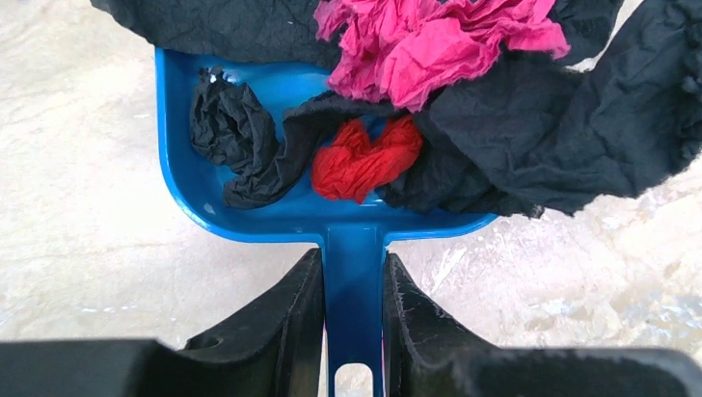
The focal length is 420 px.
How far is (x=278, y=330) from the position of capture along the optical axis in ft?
0.263

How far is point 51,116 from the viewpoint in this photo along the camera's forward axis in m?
0.222

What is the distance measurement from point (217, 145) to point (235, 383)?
95 millimetres

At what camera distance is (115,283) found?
22.6cm

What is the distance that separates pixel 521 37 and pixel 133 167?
202mm

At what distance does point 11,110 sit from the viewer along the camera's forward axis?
22.1cm

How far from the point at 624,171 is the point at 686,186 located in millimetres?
215

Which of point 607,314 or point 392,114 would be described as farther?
point 607,314

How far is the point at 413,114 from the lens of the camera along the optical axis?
0.369ft

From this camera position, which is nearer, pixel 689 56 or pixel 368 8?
pixel 689 56

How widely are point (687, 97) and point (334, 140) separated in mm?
90

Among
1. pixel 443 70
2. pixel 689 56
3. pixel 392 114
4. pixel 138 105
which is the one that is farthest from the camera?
pixel 138 105

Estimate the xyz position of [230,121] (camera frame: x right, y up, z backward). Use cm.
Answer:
(-3.8, 2.4, -13.3)

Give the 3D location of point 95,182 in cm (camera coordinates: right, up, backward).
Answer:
(-13.3, 0.8, -22.4)

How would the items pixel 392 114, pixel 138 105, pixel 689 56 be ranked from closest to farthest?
pixel 689 56 → pixel 392 114 → pixel 138 105

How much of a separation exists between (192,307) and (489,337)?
0.166 meters

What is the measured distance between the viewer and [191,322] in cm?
22.8

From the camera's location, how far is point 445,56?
9.7cm

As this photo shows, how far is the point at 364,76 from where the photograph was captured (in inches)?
4.48

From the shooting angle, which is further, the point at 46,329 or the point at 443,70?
the point at 46,329

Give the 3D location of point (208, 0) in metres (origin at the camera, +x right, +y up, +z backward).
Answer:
(-0.042, 0.058, -0.123)

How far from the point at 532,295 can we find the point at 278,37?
7.79 inches

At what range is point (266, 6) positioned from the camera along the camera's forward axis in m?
0.125
